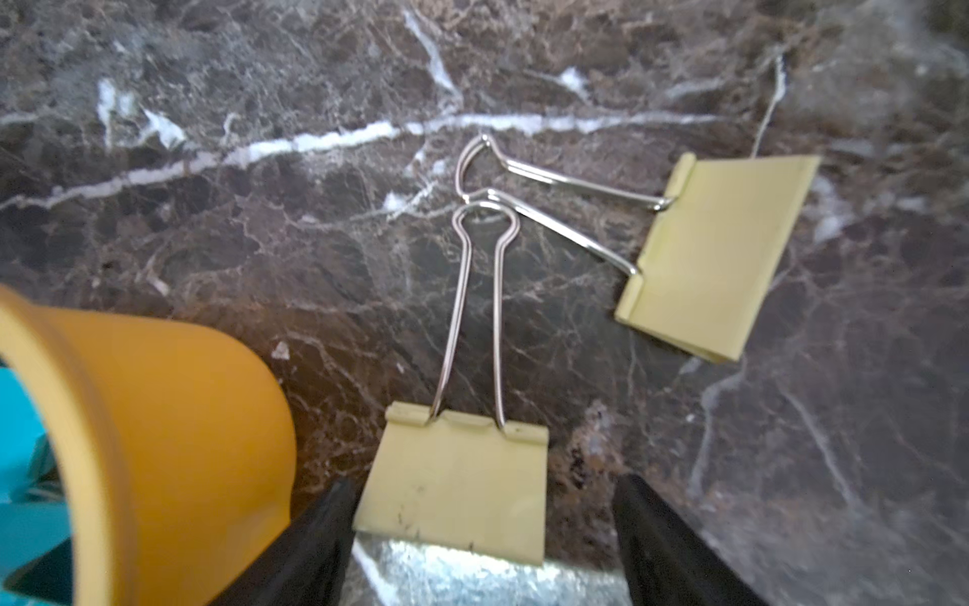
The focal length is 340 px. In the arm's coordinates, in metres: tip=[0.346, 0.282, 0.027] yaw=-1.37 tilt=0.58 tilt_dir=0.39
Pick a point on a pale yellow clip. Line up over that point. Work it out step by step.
Pale yellow clip: at (456, 472)
Going straight down, the gripper lands at: (483, 497)
Gap right in the picture ≈ -0.008 m
Gap up in the picture ≈ 0.006 m
Picture right, in the arm's axes = (cos(yaw), sin(yaw)) = (cos(-1.37), sin(-1.37)) = (0.199, -0.980)
Picture up, in the arm's axes = (-sin(yaw), cos(yaw)) = (0.980, 0.199)
Move = gap right * picture right + gap up * picture up = -0.008 * (0.199, -0.980) + 0.006 * (0.980, 0.199) = (0.004, 0.009) m
Target = tip + move = (0.346, 0.282) + (0.004, 0.009) = (0.350, 0.291) m
Distance to move = sqrt(0.004^2 + 0.009^2) = 0.010 m
Lined up before moving (within 0.02 m)? 0.010 < 0.02, so yes
